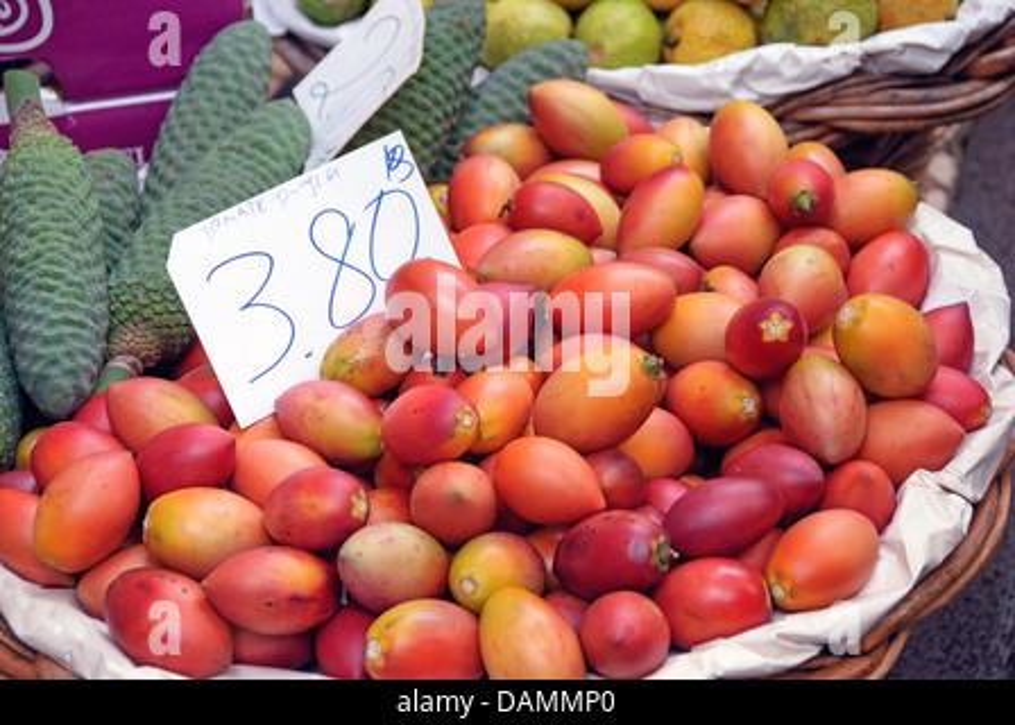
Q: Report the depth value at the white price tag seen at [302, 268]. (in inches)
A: Its depth is about 29.2 in.
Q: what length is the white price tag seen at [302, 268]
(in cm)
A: 13.5 cm end to end.
